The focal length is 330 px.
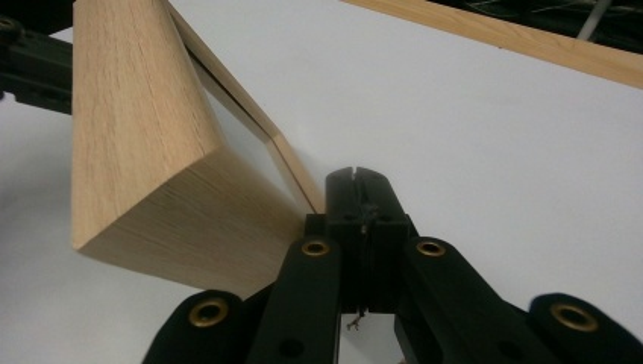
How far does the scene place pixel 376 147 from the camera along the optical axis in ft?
0.725

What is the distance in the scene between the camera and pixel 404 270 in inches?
2.89

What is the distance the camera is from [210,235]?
0.206ft

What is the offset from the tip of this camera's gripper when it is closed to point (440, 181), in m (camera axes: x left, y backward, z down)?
(-0.064, -0.087, -0.009)

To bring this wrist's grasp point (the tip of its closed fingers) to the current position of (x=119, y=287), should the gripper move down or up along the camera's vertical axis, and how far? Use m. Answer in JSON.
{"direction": "down", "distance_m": 0.046}

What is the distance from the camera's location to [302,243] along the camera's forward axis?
7.6 centimetres

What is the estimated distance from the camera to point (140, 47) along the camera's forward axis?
0.071 metres

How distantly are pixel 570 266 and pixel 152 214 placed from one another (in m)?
0.187

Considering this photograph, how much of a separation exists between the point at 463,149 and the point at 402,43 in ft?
0.461

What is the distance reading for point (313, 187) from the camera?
0.202m

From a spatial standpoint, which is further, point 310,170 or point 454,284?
point 310,170

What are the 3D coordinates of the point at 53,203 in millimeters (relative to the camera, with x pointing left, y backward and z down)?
(169, -207, 13)

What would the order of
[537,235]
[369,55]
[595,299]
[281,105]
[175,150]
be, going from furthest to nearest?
1. [369,55]
2. [281,105]
3. [537,235]
4. [595,299]
5. [175,150]

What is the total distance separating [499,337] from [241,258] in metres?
0.053

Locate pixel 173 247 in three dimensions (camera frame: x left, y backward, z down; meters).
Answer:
(0.032, -0.071, 0.014)

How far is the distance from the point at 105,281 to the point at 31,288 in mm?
39

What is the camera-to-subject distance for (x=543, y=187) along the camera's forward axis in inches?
7.52

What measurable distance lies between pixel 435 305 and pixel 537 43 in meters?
0.368

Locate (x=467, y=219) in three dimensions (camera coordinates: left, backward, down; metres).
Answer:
(-0.082, -0.181, 0.020)

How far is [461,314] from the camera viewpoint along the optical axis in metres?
0.054

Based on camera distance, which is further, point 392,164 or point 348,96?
point 348,96

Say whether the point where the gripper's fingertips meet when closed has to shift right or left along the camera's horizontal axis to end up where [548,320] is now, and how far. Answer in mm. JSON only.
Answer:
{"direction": "right", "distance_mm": 29}

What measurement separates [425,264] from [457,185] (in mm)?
143

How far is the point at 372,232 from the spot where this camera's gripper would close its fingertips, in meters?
0.033

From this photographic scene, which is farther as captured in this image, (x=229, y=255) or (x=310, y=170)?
(x=310, y=170)

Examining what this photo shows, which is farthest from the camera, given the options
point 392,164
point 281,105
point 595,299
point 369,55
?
point 369,55

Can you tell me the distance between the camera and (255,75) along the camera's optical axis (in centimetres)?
28.7
